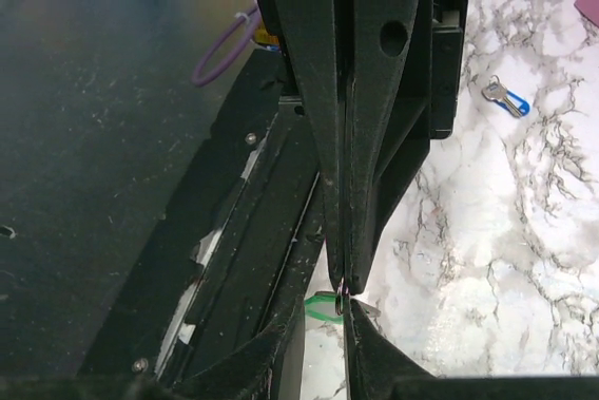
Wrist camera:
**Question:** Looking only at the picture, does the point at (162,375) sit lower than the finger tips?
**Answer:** Yes.

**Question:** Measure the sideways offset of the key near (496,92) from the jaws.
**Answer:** Right: 7.1in.

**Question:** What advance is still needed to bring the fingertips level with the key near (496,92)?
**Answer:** About 13.7in.

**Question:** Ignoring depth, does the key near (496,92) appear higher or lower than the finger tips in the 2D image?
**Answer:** Higher.

